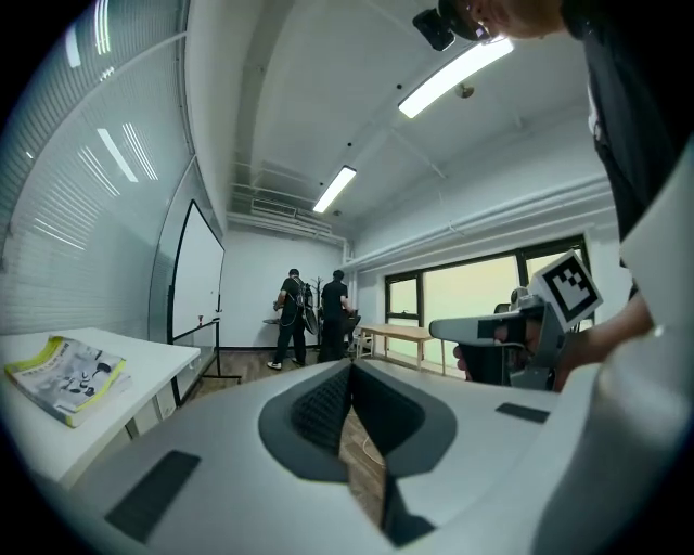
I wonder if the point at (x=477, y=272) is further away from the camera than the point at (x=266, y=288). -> No
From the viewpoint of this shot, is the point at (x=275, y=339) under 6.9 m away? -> Yes
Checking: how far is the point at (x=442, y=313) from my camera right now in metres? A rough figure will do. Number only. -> 2.6
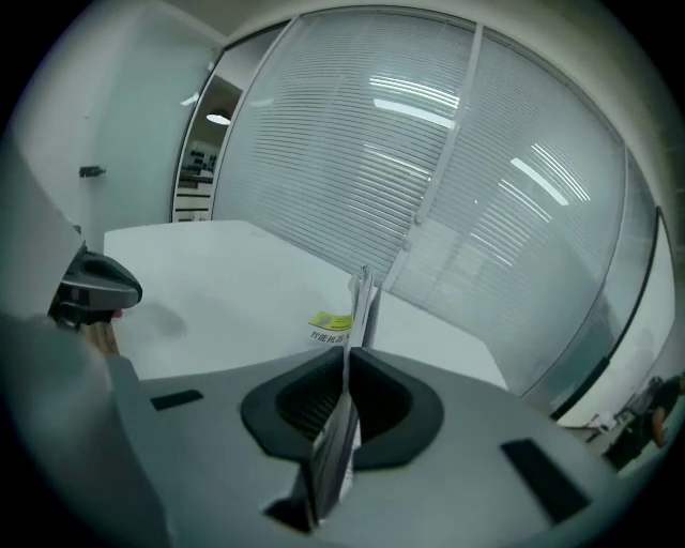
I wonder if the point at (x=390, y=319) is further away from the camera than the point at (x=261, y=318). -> Yes
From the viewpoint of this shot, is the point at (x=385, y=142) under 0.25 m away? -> No
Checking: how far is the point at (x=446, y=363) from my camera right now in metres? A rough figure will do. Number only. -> 0.3
